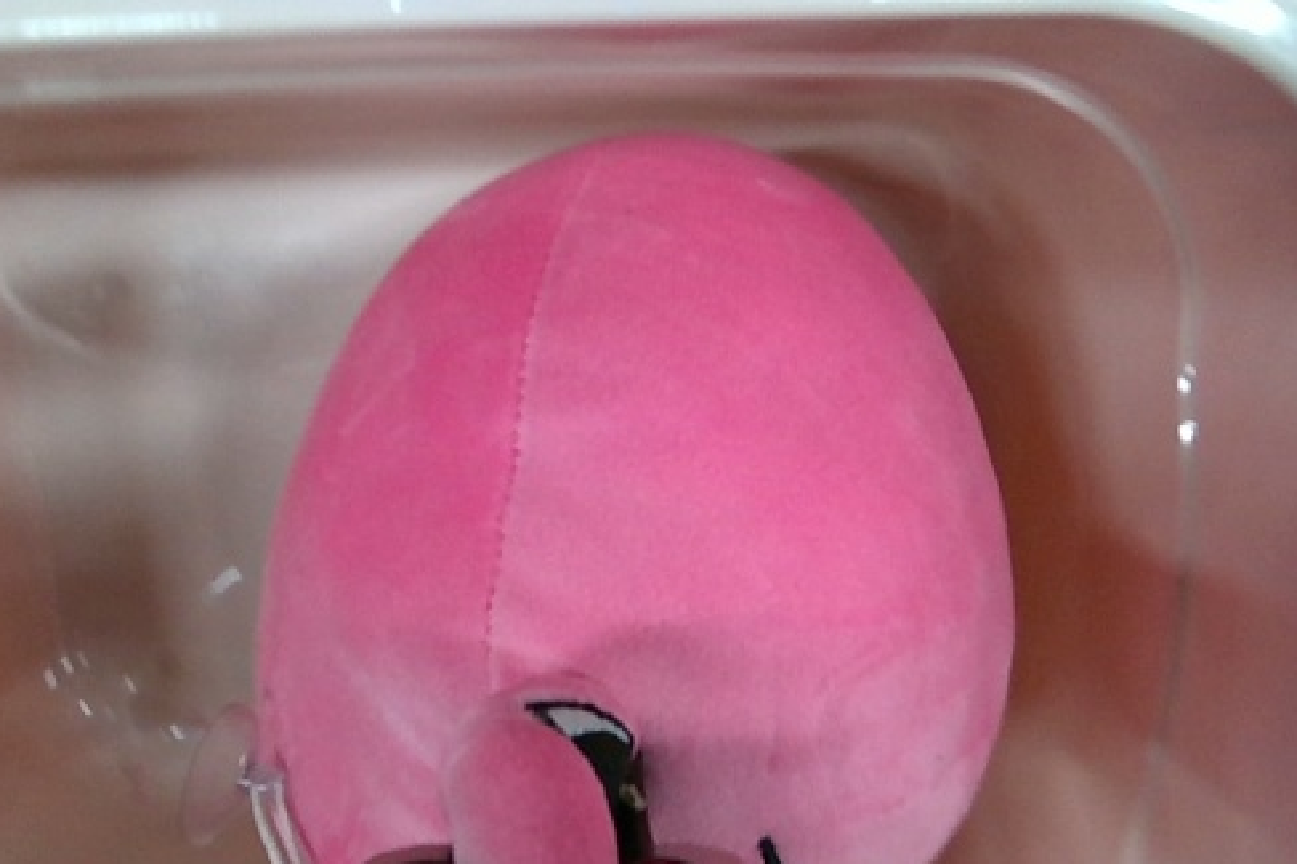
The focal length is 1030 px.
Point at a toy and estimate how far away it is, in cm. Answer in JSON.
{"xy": [641, 469], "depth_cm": 16.3}
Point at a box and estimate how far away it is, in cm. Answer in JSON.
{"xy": [99, 190], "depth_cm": 27.2}
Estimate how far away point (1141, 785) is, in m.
0.21
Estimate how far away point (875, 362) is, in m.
0.18
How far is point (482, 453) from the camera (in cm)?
16.6
